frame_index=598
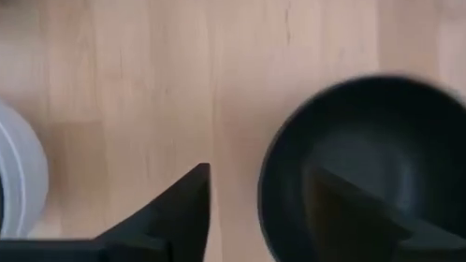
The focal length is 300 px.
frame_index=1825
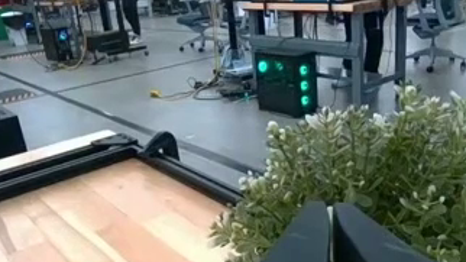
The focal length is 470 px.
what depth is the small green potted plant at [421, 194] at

That's 201 mm.

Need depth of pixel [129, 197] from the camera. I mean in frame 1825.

Around 664 mm.

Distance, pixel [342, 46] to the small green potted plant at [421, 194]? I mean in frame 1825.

Close to 3494 mm.

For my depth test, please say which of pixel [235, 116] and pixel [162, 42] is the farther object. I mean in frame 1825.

Pixel [162, 42] lies farther out.

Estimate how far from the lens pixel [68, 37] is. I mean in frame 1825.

Pixel [68, 37] sits about 5852 mm away.

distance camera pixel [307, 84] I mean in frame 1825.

Looks like 3774 mm.

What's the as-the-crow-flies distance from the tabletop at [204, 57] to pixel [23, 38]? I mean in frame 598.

Somewhere around 149 mm.

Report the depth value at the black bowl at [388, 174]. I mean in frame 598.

Roughly 250 mm from the viewpoint.

